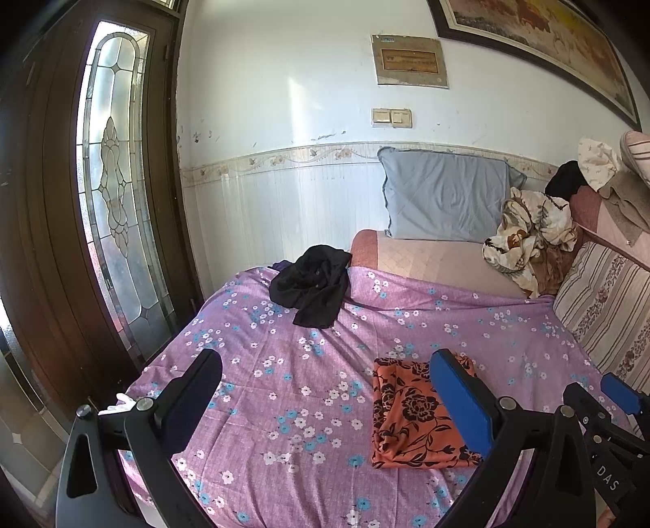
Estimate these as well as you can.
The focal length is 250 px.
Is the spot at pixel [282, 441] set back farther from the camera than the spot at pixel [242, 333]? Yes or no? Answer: No.
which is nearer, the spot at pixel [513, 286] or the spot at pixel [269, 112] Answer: The spot at pixel [513, 286].
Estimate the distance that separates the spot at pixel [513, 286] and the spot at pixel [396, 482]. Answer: ~78.2 centimeters.
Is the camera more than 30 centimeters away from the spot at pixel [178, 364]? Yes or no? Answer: Yes.
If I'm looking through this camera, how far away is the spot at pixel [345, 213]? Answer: ~105.7 centimeters.
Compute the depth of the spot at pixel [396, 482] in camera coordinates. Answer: ~29.1 centimeters.
